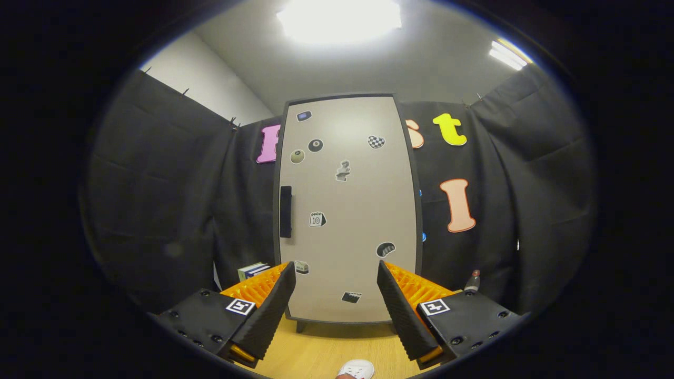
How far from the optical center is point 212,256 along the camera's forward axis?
34.01 inches

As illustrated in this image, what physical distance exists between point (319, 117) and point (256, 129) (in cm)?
98.5

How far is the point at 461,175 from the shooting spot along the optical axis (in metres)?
0.775

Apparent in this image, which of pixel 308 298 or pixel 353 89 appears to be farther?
pixel 353 89

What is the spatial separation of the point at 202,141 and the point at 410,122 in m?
1.490

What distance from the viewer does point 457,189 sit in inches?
30.07

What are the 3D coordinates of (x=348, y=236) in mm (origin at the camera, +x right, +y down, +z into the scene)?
(18, 112, 413)

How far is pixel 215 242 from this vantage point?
3.028 ft

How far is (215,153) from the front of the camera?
1065mm

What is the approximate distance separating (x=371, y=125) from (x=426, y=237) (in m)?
0.650

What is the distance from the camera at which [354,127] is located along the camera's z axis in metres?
0.450

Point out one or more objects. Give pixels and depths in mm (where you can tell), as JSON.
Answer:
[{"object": "black vertical handle", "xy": [285, 211], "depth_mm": 427}, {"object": "small bottle", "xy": [472, 281], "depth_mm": 470}, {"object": "tall beige shoe cabinet", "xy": [348, 210], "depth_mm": 421}, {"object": "wooden floor", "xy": [326, 353]}, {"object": "white shoe", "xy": [358, 369]}]

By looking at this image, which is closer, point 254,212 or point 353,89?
point 254,212

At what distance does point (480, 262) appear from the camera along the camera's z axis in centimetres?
61.7

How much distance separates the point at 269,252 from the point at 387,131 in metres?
0.960

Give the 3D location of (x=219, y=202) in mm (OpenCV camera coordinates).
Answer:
(-865, 53, 1008)

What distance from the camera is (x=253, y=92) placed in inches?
67.13
